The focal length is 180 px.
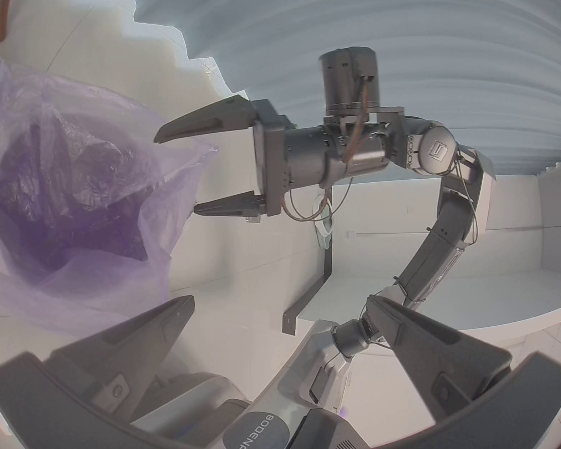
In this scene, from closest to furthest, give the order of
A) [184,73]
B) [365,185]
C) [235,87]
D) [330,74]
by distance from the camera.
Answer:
[330,74]
[184,73]
[235,87]
[365,185]

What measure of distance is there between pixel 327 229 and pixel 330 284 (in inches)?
21.12

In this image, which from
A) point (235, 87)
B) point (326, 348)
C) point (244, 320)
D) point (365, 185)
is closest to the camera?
point (326, 348)

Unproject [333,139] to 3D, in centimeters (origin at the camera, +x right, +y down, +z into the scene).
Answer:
(4.8, -7.7, 15.4)

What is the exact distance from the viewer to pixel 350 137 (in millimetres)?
154

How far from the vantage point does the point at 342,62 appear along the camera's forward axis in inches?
4.85

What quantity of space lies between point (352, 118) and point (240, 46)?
0.626 metres

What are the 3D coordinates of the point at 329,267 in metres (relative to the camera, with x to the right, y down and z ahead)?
(0.567, 0.503, 2.109)

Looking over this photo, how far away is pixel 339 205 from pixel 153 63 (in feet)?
6.337

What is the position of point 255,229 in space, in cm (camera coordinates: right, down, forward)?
(-11.5, 2.4, 86.4)

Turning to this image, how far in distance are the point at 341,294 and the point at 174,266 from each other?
1356 mm

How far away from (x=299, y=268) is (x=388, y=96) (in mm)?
1211

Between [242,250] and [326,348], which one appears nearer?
[326,348]

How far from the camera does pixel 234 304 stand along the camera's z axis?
0.722 metres

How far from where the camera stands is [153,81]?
362 mm

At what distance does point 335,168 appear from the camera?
0.158 m

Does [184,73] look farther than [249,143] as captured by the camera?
No

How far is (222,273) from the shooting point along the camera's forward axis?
662mm

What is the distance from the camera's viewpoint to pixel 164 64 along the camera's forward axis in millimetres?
373

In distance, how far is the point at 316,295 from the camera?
4.771 feet

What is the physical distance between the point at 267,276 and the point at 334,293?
80.0 cm

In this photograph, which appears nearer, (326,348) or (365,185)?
(326,348)

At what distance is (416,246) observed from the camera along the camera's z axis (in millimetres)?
1694
